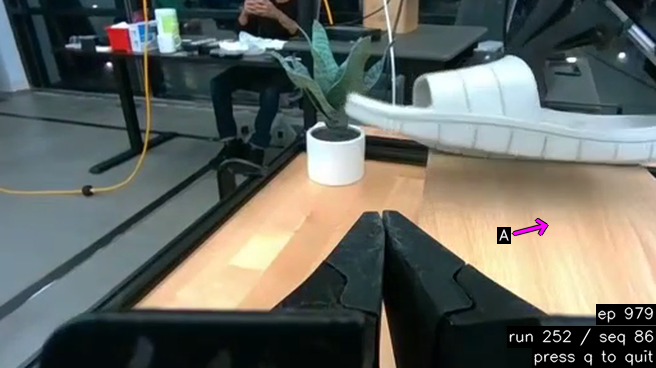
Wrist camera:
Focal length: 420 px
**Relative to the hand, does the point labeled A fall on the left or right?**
right

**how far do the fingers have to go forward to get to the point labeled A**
roughly 16.1 cm

